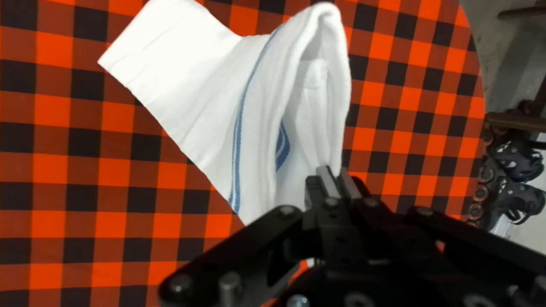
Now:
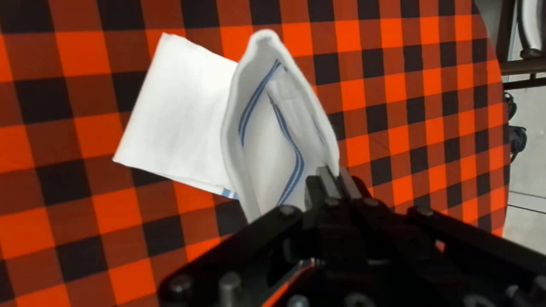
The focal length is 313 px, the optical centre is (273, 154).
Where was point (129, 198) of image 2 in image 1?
[129, 112]
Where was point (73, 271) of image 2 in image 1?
[76, 151]
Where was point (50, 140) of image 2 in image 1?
[86, 53]
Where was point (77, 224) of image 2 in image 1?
[88, 119]
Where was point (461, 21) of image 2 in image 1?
[454, 54]
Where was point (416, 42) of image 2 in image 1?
[404, 61]
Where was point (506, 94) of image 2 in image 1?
[536, 152]
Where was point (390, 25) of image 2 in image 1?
[381, 40]
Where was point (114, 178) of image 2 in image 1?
[122, 94]
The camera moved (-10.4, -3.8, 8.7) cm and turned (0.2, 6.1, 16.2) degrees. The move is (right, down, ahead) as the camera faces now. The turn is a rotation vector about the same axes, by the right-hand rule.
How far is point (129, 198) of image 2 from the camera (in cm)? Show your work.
Match in image 1: (129, 112)
Lens distortion: small
Without the rotation = (129, 112) rotated by (-0.2, -6.1, -16.2) degrees = (80, 160)
Parallax in x = 80 - 129 = -49 px
Pixels from centre = 80 - 273 = -193 px
Depth = (focal length * move right - pixels from centre * move ahead) / parallax = (313 * (-10.4) - (-193) * 8.7) / (-49) = (-3255.2 - (-1679.1)) / (-49) = -1576.1 / (-49) = 32.2 cm
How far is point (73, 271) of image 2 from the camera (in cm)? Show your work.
Match in image 1: (76, 151)
Lens distortion: small
Without the rotation = (76, 151) rotated by (-0.2, -6.1, -16.2) degrees = (34, 216)
Parallax in y = 216 - 271 = -55 px
Pixels from centre = 216 - 154 = 62 px
Depth = (focal length * move down - pixels from centre * move ahead) / parallax = (313 * (-3.8) - 62 * 8.7) / (-55) = (-1189.4 - 539.4) / (-55) = -1728.8 / (-55) = 31.4 cm
